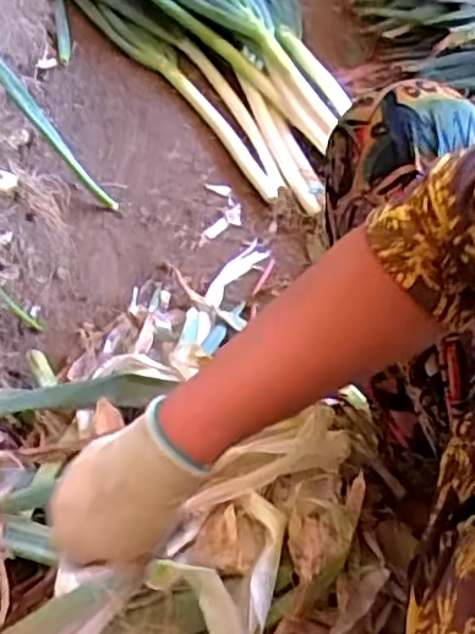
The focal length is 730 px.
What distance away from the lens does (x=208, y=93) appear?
1226mm

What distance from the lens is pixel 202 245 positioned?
1.04 meters

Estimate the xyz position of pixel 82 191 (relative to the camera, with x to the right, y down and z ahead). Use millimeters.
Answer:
(-236, -191, 1123)

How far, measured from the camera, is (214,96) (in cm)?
122.5

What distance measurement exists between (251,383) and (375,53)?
102.7cm

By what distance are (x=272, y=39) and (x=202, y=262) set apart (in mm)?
418

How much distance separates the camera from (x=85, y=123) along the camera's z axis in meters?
1.23

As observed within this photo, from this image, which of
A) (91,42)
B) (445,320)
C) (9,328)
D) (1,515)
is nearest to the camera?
(445,320)

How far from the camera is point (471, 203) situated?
1.213 feet

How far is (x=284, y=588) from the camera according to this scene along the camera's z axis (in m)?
0.57

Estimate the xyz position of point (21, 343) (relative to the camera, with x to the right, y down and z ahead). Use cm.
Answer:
(-28.8, 3.5, 97.9)

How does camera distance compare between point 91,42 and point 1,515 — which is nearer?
point 1,515

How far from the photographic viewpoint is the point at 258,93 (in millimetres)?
1205

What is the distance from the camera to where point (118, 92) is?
1268 millimetres

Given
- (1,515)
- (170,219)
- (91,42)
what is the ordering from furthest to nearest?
(91,42) → (170,219) → (1,515)

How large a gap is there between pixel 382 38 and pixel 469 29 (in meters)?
0.17

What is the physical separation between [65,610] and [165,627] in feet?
0.27

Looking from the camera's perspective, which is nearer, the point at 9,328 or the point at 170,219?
the point at 9,328

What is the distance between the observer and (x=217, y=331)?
92.8 centimetres

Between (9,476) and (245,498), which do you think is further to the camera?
(9,476)

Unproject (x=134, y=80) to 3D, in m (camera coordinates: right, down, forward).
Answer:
(-0.181, -0.415, 1.288)

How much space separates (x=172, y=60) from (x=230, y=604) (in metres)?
1.00

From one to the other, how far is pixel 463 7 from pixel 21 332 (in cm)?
89.3
